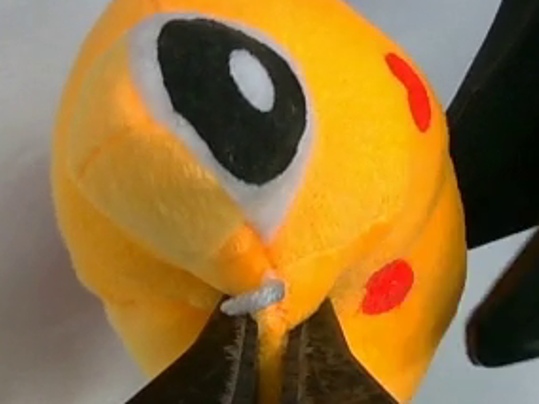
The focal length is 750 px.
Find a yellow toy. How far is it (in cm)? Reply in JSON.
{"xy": [253, 164], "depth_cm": 10.4}
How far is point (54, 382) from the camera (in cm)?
25.8
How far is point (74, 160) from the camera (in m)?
0.11
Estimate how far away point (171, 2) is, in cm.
12.9
